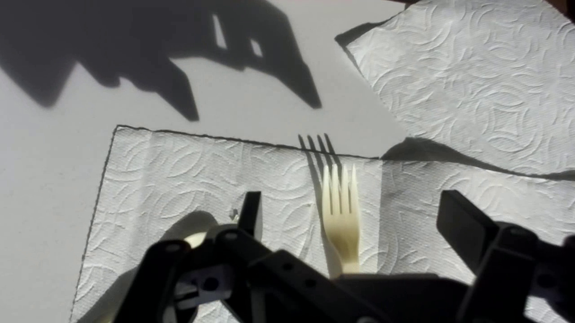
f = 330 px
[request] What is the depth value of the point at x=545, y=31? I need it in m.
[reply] It's 0.265 meters away.
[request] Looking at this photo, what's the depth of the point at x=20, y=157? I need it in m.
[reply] Its depth is about 0.211 meters.
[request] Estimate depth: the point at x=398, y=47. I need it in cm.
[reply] Roughly 24.9 centimeters from the viewpoint.
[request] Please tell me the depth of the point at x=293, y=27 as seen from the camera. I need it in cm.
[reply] Around 24.5 centimeters.
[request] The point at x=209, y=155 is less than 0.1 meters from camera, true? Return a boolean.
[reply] false
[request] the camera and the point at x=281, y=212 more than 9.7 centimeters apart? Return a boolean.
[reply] true
